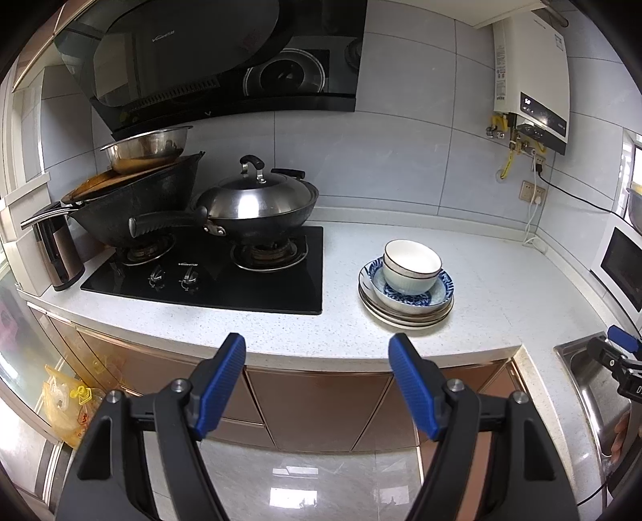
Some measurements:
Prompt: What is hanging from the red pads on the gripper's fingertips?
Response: The pads on the gripper's fingertips are blue rather than red, and nothing is hanging from them.

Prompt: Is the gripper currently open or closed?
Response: It is open.

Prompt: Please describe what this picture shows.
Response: A gripper with two blue-tipped fingers is positioned before a kitchen counter that holds a black gas hob with pans on it and a stack of bowls and plates, with a range hood and a water heater mounted on the grey tiled wall.

Prompt: What distance separates the lidded wok located at (257, 204) from point (197, 311)?
Response: 23.7 centimeters

Prompt: How far away does point (197, 311) sit from the point where this was shot?
Response: 43.3 centimeters

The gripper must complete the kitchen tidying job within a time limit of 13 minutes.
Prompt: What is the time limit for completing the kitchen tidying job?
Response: The time limit for the job is 13 minutes.

